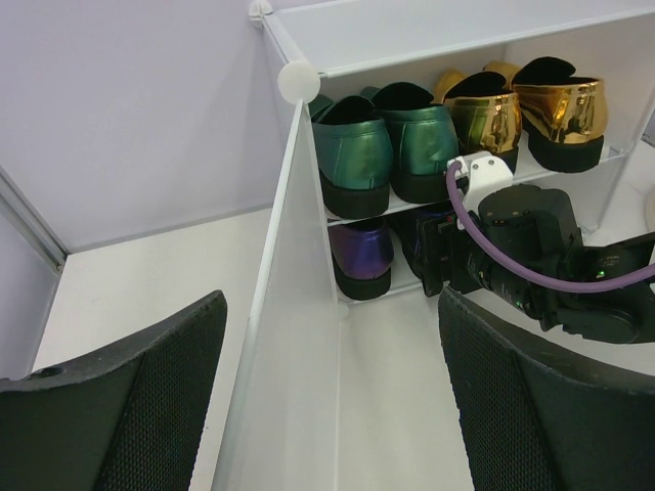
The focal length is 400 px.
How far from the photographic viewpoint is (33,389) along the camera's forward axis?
61 millimetres

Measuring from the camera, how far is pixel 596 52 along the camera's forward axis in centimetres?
48.4

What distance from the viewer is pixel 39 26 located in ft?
1.667

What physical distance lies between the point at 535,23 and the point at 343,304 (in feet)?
1.274

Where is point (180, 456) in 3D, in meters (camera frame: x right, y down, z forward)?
(-0.040, 0.055, 0.104)

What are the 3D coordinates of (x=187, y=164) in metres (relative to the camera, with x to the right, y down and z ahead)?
(-0.246, -0.142, 0.678)

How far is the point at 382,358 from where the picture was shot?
50.3cm

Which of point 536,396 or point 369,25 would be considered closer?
point 536,396

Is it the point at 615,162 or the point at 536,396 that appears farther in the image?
the point at 615,162

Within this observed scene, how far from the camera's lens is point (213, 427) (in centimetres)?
46.5

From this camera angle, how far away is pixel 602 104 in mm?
448

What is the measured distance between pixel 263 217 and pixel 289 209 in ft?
1.585

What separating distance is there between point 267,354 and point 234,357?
375 mm

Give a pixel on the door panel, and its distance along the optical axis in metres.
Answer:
(292, 338), 0.238 metres

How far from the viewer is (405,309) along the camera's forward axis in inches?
21.70

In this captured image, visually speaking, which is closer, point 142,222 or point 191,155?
point 191,155

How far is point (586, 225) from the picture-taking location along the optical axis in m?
0.593

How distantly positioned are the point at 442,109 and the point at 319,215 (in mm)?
172
